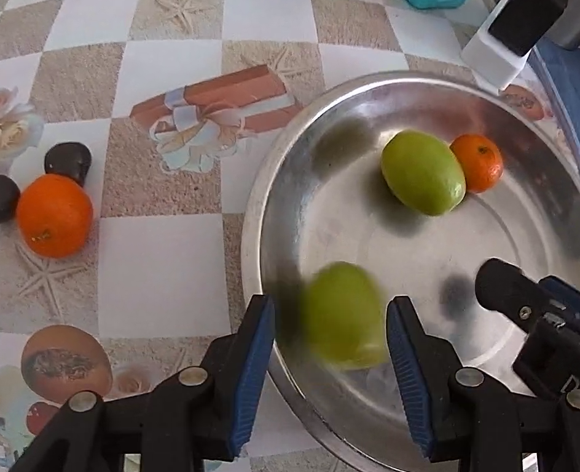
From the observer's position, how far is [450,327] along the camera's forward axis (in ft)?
0.631

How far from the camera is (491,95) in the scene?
211mm

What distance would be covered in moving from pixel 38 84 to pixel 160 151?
0.109m

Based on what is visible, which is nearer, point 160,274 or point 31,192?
point 31,192

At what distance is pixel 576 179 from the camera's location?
20.3 cm

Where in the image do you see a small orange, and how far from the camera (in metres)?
(475,162), 0.196 metres

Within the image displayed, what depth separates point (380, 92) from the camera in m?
0.197

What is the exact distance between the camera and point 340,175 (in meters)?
0.205

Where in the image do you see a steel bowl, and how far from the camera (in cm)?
(554,167), 20.9 cm

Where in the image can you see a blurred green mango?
[345,317]

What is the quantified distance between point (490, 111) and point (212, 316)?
8.23 inches

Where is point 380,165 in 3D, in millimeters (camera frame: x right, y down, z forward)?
(52, -40, 212)

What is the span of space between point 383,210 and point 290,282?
70mm

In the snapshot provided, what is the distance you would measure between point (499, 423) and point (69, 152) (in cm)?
20.6

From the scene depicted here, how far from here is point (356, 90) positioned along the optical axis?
0.622 ft

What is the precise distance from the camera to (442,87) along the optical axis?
204 mm

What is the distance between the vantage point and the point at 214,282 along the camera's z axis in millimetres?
181

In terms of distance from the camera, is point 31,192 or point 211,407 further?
point 31,192

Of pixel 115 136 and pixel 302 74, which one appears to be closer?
pixel 115 136

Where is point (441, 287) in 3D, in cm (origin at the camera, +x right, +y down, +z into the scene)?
(8.4, 3.0, 19.9)

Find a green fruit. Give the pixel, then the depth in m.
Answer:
[422,173], 0.185 m
